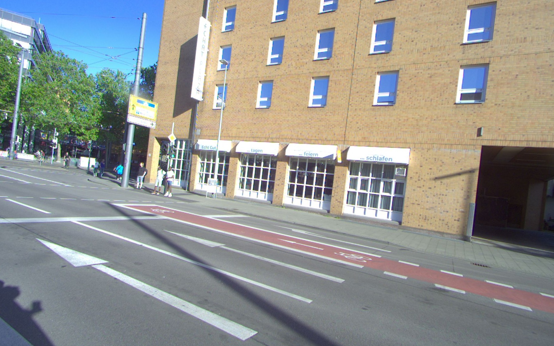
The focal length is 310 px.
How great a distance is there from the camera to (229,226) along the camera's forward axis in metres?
10.3

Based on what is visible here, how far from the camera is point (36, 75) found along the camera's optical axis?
54.0m

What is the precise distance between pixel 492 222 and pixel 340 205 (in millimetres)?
15920

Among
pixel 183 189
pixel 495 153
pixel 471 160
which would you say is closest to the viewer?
pixel 471 160

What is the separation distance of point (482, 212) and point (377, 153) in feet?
50.4

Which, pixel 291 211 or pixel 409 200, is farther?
pixel 291 211

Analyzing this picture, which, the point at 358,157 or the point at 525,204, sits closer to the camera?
the point at 358,157

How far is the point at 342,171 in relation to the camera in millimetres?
17423

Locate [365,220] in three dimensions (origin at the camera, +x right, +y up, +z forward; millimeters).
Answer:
(4748, -2449, 16532)

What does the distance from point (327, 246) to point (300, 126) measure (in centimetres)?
1105

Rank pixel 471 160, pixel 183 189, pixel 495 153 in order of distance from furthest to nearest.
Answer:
pixel 183 189 > pixel 495 153 > pixel 471 160

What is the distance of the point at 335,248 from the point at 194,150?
55.3 feet

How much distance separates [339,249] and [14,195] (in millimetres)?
11204

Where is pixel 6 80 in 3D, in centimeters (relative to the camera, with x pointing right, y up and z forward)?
(-4220, 1393, 4763)

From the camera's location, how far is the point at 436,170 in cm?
1508

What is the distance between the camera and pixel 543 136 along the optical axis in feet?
43.3

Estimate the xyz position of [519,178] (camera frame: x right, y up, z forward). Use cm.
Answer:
(2065, -46, 2652)

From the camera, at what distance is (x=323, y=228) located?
12880 millimetres

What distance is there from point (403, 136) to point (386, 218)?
13.7ft

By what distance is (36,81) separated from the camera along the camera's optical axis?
56.9 meters

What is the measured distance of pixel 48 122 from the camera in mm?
52546

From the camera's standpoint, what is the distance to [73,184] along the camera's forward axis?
1873 cm

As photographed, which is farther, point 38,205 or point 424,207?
point 424,207
